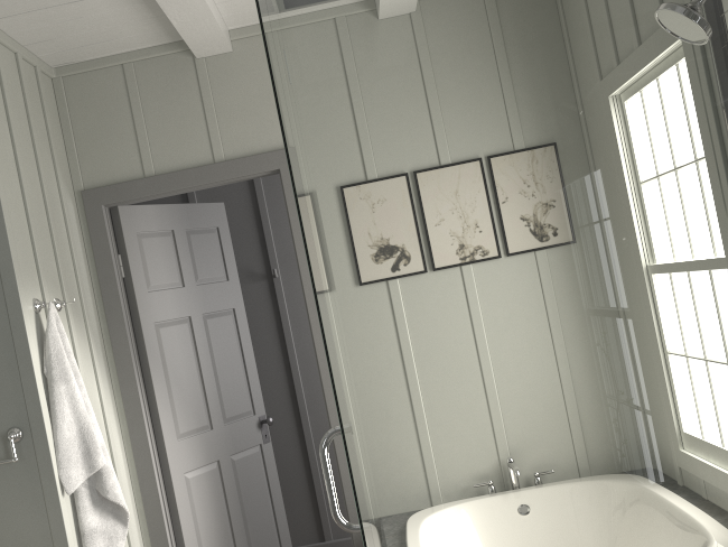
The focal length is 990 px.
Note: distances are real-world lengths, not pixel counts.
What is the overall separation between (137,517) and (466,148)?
3349 millimetres

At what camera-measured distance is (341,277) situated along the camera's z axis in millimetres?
1645

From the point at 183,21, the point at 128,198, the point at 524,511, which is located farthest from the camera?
the point at 128,198

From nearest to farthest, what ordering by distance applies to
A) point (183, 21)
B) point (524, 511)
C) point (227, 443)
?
point (524, 511)
point (183, 21)
point (227, 443)

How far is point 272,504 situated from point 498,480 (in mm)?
3702

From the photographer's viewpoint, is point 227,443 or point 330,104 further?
point 227,443

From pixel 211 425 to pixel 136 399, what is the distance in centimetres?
50

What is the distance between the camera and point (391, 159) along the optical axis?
5.41 ft

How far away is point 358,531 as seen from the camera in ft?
6.59

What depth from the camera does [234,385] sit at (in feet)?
16.6

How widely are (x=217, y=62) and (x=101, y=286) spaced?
116 centimetres

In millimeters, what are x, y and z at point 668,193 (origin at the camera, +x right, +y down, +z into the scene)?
(495, -130, 1647)

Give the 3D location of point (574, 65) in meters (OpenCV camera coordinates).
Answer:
(0.34, -0.34, 1.65)

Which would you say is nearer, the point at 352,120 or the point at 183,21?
the point at 352,120

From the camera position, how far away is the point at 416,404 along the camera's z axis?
64.6 inches

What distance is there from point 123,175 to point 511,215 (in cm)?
321

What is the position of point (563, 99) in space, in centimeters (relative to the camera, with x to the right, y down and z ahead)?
(33, -28, 165)

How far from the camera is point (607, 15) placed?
1654 mm

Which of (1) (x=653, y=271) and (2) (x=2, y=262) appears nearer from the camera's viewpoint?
(1) (x=653, y=271)

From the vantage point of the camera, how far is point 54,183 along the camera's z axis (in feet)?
13.9

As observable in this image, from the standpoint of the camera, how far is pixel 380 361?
64.6 inches

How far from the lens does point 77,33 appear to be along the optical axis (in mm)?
4126

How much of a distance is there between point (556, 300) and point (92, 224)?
328 centimetres
